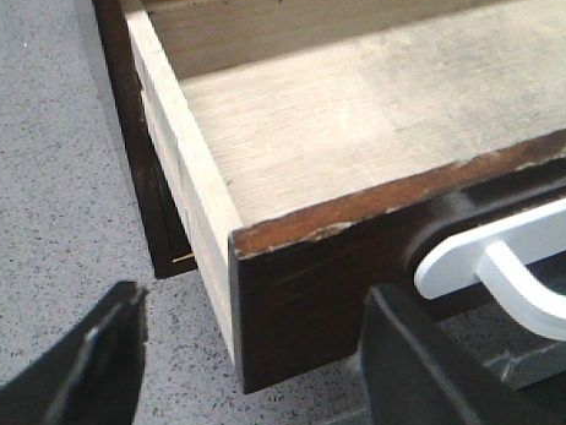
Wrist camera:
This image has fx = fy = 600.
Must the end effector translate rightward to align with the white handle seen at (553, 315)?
yep

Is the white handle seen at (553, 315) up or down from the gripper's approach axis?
The gripper should go down.

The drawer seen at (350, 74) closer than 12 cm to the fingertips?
nope

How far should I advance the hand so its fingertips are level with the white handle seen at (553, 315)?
Close to 4.2 cm.

